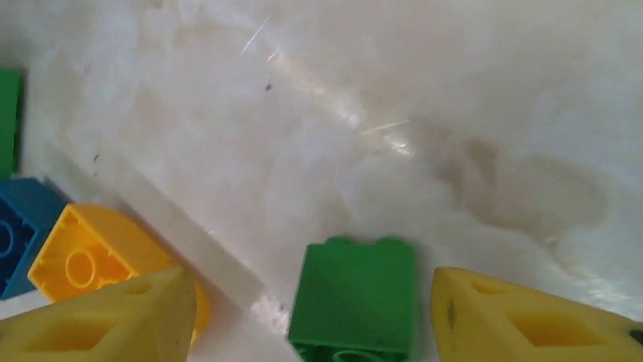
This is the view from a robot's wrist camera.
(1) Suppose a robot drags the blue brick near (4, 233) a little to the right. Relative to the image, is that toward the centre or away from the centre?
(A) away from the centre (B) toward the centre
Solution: (B)
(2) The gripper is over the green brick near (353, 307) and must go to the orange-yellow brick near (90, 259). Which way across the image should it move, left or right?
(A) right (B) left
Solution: (B)
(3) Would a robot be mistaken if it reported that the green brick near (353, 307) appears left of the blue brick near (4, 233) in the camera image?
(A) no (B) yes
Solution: (B)
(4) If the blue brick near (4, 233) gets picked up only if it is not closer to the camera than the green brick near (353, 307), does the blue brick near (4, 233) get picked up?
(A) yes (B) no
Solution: (A)
